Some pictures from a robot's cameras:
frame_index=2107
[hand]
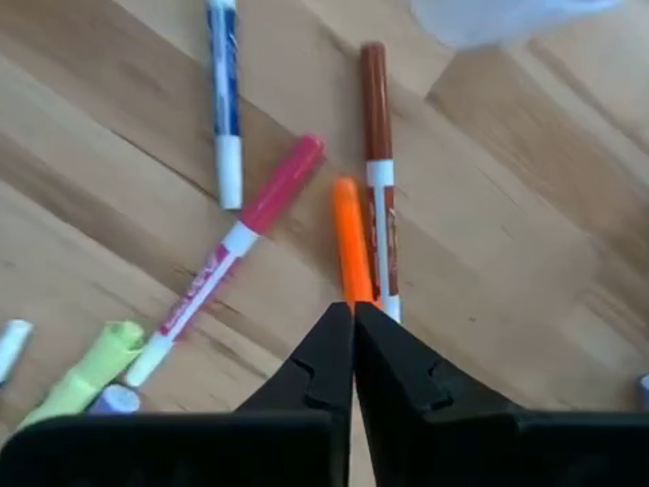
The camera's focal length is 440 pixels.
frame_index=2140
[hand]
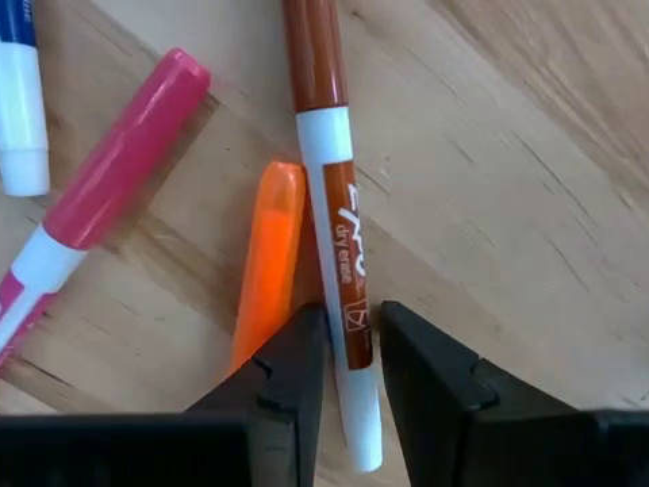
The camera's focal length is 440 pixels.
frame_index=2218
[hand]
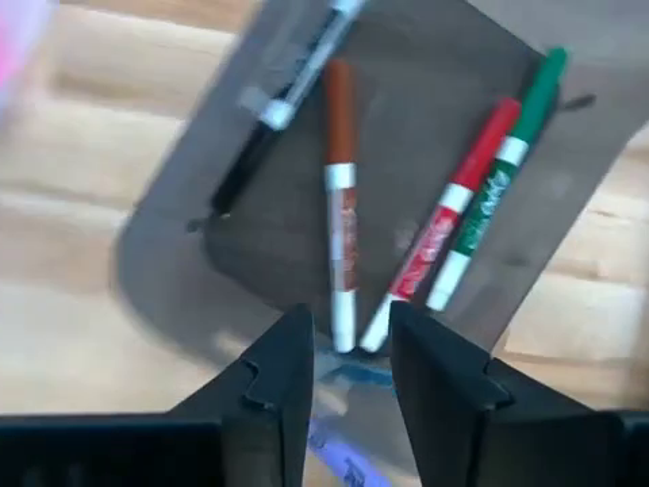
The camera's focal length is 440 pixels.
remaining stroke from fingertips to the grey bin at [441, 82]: 13.0 cm
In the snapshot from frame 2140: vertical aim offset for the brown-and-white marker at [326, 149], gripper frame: up by 4.2 cm
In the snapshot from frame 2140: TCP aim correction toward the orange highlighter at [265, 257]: left by 2.1 cm, up by 1.9 cm
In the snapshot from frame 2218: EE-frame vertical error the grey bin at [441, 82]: up by 5.5 cm
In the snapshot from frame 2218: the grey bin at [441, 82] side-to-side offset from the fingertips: right by 5.2 cm
